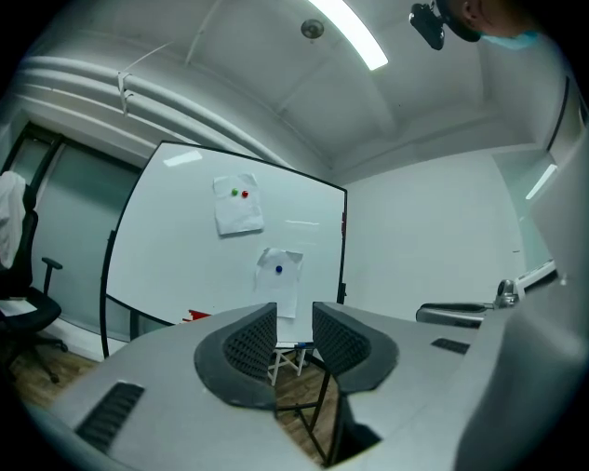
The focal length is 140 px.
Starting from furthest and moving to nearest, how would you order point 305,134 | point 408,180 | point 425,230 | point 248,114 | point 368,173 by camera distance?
point 305,134 → point 368,173 → point 248,114 → point 408,180 → point 425,230

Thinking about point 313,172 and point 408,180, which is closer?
point 408,180

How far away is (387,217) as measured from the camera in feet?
4.718

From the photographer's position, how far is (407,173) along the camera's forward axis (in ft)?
4.469

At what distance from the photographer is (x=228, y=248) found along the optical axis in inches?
22.63

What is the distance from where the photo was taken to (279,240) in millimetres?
653

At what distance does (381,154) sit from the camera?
172.6 cm

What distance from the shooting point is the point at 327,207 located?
0.780 metres

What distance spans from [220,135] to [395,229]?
1912mm

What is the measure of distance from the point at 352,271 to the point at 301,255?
1.195 metres

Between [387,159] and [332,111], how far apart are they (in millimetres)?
1053

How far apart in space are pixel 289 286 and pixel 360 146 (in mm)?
2577

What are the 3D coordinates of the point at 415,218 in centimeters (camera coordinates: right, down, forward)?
(125.9, -17.7, 118.6)

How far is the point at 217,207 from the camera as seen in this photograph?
1.954ft

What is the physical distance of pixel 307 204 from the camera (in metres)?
0.744

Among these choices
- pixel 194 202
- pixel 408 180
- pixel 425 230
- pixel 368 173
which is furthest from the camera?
pixel 368 173

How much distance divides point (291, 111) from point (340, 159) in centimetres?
120.9

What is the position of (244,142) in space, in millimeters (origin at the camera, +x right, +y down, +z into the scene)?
(-393, -721, 942)

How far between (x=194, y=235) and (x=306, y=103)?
2.193m

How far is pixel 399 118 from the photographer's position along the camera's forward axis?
1372 mm

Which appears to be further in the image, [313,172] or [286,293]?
[313,172]

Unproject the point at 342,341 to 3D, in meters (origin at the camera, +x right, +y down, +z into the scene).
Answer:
(0.029, 0.065, 0.071)

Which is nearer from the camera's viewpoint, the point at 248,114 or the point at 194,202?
the point at 194,202
